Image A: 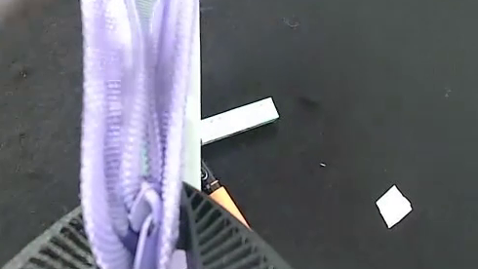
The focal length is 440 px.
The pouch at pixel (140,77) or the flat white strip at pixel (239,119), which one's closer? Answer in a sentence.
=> Of the flat white strip at pixel (239,119) and the pouch at pixel (140,77), the shallower in depth is the pouch.
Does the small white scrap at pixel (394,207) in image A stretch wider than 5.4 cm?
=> No
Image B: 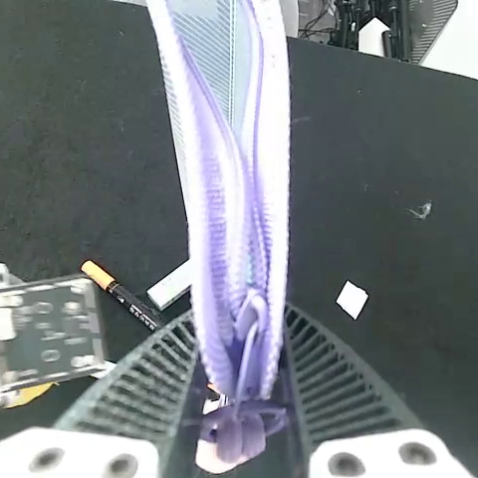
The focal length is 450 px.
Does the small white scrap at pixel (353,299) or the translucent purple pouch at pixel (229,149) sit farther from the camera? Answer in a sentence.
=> Of the small white scrap at pixel (353,299) and the translucent purple pouch at pixel (229,149), the one with the larger depth is the small white scrap.
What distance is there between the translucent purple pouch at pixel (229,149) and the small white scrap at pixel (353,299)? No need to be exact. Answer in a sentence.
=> The real-world distance between the translucent purple pouch at pixel (229,149) and the small white scrap at pixel (353,299) is approximately 27 cm.
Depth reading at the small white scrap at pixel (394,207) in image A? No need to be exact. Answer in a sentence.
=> The small white scrap at pixel (394,207) in image A has a depth from the camera of 32 cm.
